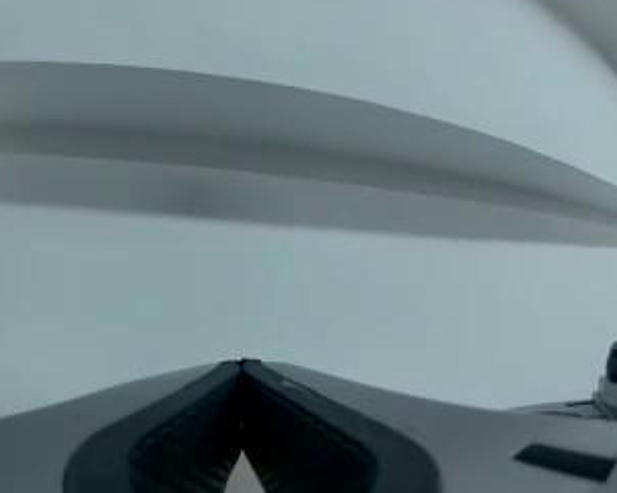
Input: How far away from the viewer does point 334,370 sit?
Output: about 0.480 meters
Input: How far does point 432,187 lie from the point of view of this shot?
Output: about 0.670 meters
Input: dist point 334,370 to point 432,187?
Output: about 0.433 meters
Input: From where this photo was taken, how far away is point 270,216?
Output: about 0.502 meters
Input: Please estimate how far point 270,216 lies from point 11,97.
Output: about 0.458 meters
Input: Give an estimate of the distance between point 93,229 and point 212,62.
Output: about 0.296 meters
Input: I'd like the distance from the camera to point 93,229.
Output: about 0.382 meters
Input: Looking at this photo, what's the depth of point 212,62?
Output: about 0.348 meters
